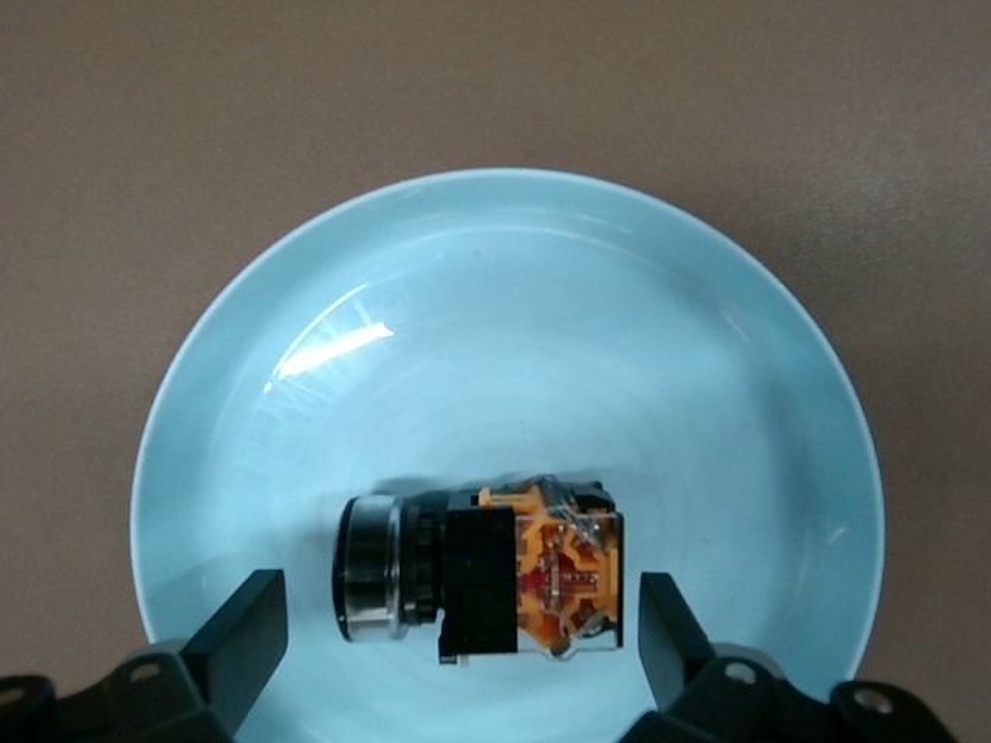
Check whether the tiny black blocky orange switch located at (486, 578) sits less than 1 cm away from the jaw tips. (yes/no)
No.
